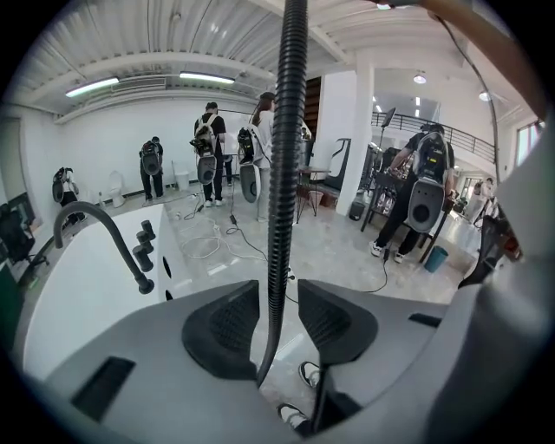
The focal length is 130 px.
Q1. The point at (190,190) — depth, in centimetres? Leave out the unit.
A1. 292.1

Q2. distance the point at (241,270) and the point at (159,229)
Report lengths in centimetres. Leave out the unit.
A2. 74.0

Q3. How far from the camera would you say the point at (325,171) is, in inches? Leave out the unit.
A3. 67.4

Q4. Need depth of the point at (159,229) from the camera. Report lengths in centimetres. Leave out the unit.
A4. 54.1

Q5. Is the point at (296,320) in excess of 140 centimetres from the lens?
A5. No.

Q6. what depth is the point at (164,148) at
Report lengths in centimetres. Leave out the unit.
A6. 263.0

